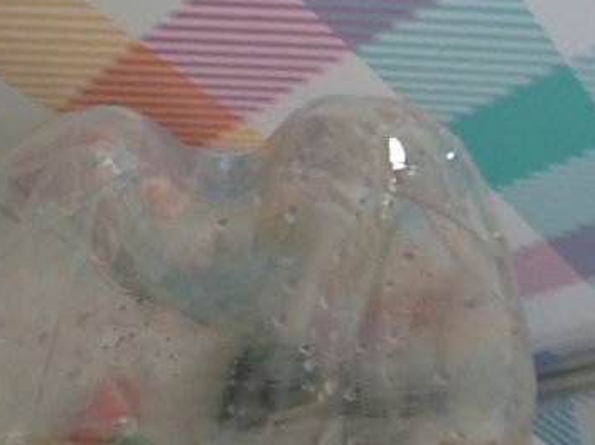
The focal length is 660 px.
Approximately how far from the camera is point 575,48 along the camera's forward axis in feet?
1.275

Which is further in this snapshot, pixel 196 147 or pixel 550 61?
pixel 196 147

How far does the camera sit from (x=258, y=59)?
0.391 metres

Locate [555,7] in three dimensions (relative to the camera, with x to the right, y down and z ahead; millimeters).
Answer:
(137, -114, 366)

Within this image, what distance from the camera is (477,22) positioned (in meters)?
0.373

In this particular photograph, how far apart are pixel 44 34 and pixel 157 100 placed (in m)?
0.079

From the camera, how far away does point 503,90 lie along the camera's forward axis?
41.5 centimetres

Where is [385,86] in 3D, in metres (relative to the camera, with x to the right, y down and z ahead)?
(0.053, -0.083, 0.411)

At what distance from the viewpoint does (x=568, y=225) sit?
0.538 m

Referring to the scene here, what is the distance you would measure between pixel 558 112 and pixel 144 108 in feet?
0.863

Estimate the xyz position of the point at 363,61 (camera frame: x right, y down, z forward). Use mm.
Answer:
(38, -94, 394)

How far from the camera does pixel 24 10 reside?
0.356 m

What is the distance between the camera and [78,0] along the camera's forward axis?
0.352 m

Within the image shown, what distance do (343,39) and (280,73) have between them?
0.142ft

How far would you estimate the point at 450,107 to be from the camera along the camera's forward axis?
0.427 m

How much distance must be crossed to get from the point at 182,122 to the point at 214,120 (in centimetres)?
2.1

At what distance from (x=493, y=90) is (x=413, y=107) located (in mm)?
48

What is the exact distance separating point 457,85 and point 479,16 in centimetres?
5.1

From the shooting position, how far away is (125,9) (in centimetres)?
35.7
